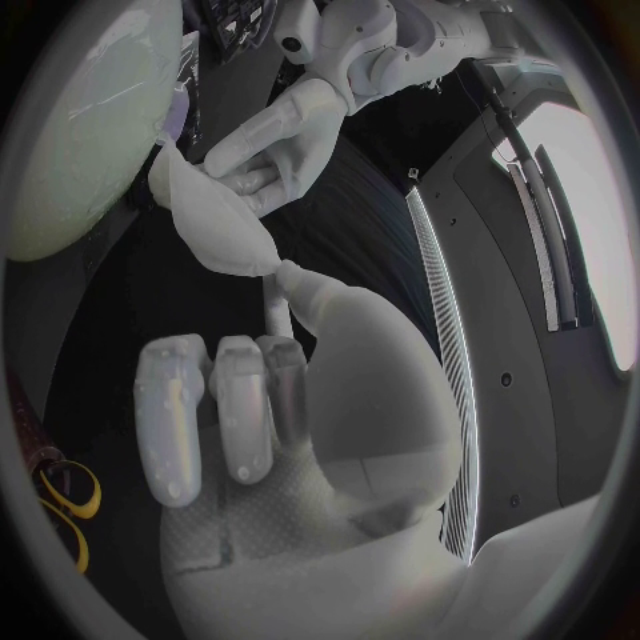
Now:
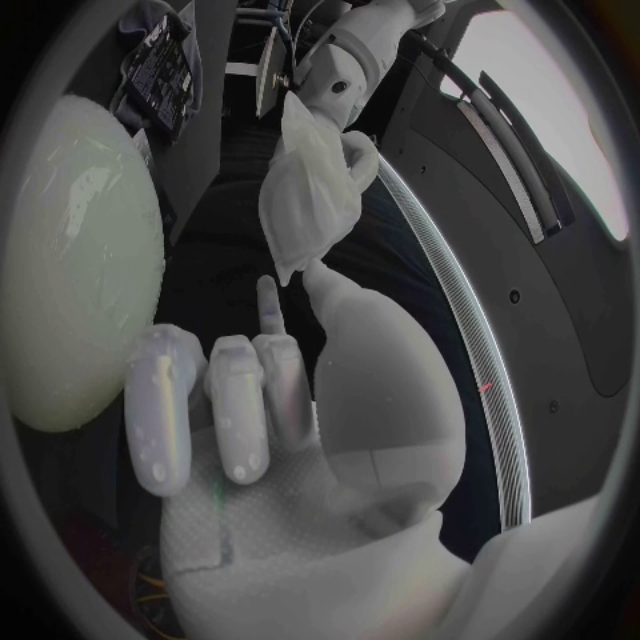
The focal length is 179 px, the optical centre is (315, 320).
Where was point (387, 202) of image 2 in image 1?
[410, 236]
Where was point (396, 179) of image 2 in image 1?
[425, 219]
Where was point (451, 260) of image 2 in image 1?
[455, 318]
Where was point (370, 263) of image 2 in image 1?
[377, 283]
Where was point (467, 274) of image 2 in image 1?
[466, 337]
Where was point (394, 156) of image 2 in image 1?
[429, 197]
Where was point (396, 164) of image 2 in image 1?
[429, 205]
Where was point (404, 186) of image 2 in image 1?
[431, 229]
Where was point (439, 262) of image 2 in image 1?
[443, 314]
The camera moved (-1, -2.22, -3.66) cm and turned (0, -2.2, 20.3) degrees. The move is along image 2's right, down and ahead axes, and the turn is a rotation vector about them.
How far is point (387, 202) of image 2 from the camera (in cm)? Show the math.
In image 1: (410, 236)
Lens distortion: too large to triangulate
Estimated depth ~ 172.9 cm
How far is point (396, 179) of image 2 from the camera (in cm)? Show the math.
In image 1: (425, 219)
Lens distortion: too large to triangulate
Estimated depth ~ 180.8 cm
